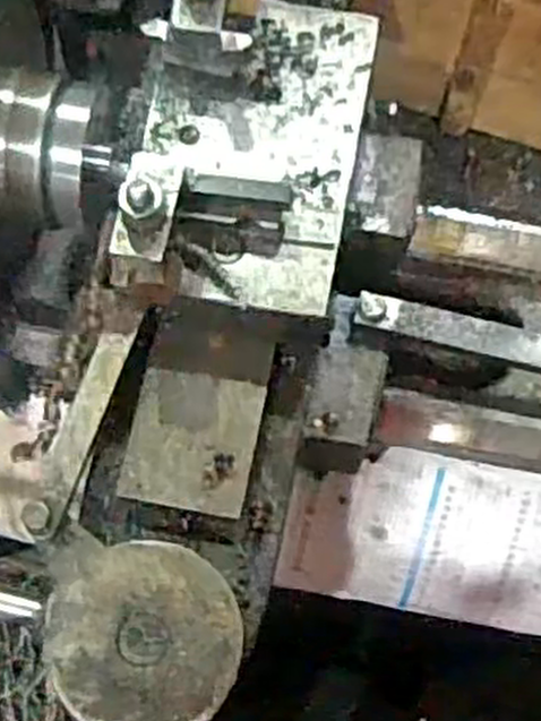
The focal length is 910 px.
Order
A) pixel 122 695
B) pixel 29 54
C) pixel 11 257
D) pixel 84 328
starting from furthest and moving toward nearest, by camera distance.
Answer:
1. pixel 29 54
2. pixel 11 257
3. pixel 84 328
4. pixel 122 695

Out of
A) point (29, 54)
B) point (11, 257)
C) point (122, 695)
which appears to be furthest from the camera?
point (29, 54)

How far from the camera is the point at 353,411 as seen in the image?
51.5 centimetres

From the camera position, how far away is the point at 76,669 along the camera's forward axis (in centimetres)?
43.1

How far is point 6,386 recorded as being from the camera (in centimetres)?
55.4

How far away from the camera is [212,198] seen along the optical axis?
475mm

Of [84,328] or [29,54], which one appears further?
[29,54]

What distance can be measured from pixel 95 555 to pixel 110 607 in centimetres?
2.8

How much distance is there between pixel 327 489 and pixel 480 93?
0.307 m

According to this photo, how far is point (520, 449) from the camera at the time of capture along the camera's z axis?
1.739 feet

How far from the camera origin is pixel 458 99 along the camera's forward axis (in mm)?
704

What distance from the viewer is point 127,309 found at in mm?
496

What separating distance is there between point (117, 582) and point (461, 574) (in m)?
0.260

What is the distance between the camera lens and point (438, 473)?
1.994 feet

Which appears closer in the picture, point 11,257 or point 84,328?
point 84,328

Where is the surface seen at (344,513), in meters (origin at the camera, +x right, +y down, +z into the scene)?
(0.051, 0.105, 0.612)

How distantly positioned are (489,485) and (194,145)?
0.287 m

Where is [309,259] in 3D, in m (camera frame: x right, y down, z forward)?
(0.020, -0.050, 0.484)

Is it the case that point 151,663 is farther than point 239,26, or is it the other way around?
point 239,26

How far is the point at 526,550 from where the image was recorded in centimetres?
59.7

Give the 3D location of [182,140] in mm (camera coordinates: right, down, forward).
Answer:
(-47, -114, 513)

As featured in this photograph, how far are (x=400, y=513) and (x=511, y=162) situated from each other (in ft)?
0.972
